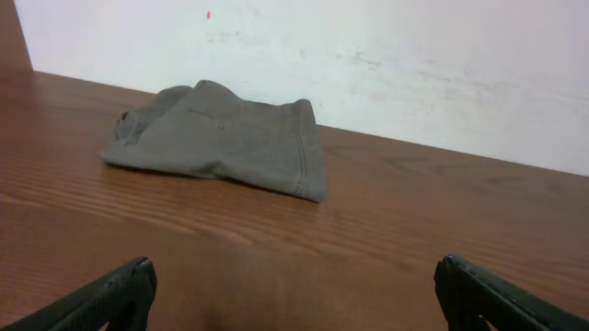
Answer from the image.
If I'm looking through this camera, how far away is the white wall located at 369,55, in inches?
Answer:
It's about 20.6 inches away.
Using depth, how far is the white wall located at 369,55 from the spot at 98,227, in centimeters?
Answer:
roughly 47.3 centimeters
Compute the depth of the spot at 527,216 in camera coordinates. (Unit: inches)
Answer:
Approximately 18.2 inches.
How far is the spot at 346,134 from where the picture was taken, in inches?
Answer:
I'd say 23.0 inches.
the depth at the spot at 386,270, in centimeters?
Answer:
I'd estimate 31.8 centimeters.
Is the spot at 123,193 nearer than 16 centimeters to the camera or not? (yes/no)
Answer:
No
